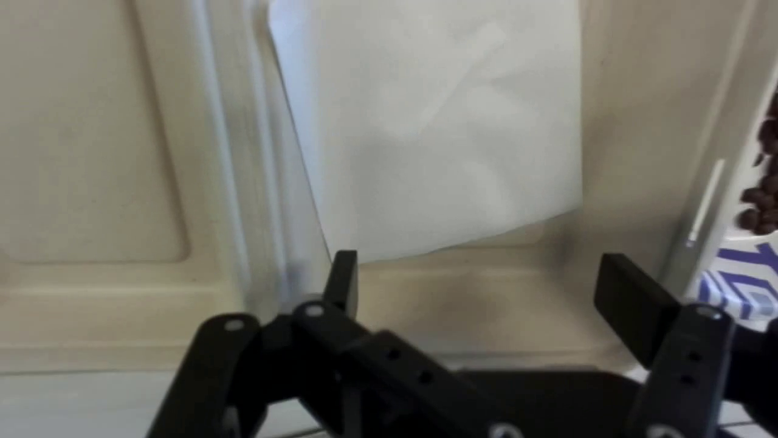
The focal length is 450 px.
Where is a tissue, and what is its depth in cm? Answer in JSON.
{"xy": [450, 134], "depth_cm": 18.3}
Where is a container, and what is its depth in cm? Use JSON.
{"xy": [91, 182], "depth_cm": 17.9}
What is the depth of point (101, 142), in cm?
17.1
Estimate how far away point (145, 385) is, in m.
0.23
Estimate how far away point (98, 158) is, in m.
0.17
